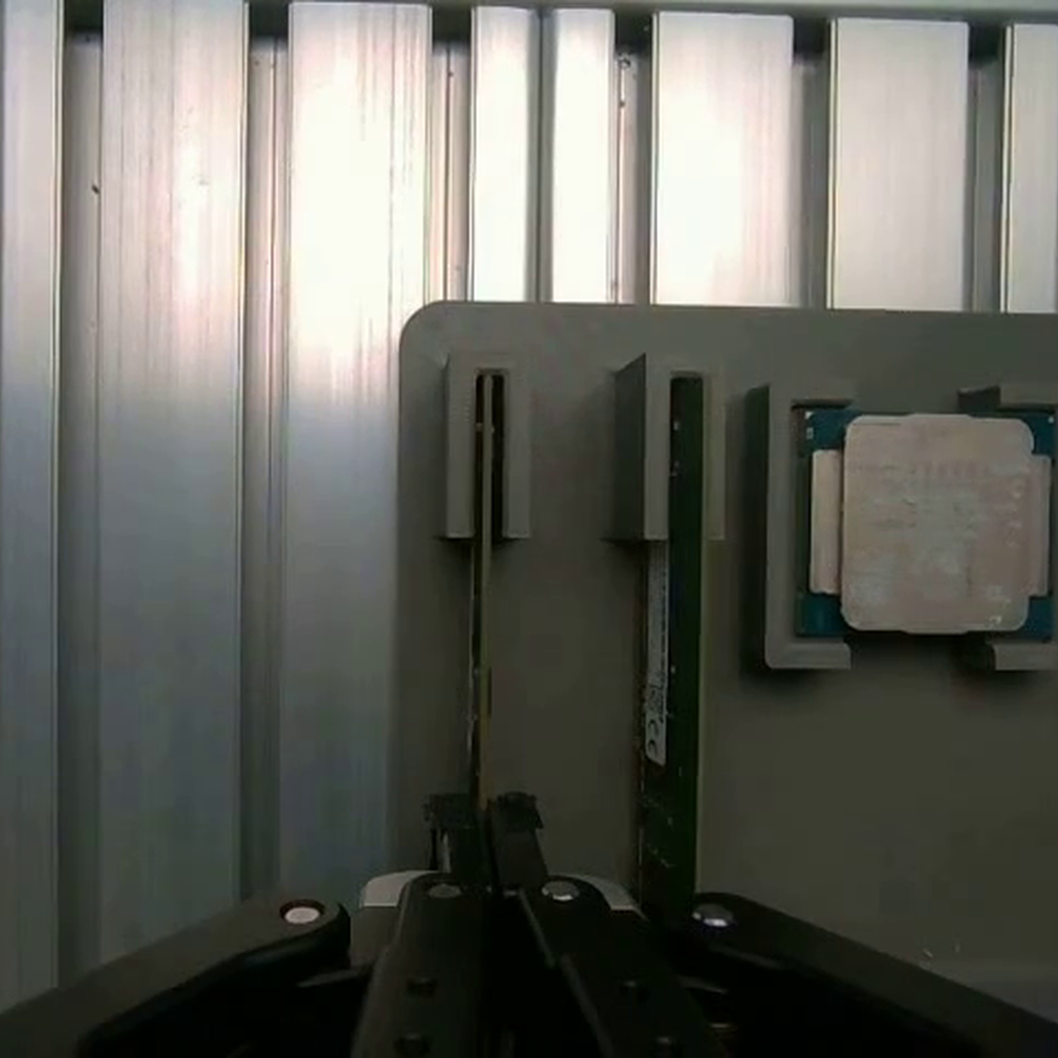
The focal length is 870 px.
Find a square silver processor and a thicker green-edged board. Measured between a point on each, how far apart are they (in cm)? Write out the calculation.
Square silver processor: at (935, 525), depth ≈ 17.0 cm
Thicker green-edged board: at (682, 616), depth ≈ 16.1 cm
Offset in the image plane ≈ 5.6 cm
Depth offset = 17.0 - 16.1 = 0.9 cm
Straight-line distance = √(offset in the image plane² + depth offset²) = √(5.6² + 0.9²) = 5.7 cm
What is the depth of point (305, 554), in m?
0.19
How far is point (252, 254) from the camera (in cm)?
18.9
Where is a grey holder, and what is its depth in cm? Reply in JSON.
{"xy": [576, 728], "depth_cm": 18.2}
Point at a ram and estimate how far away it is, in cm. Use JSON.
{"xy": [483, 574], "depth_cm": 16.2}
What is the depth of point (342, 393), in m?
0.19
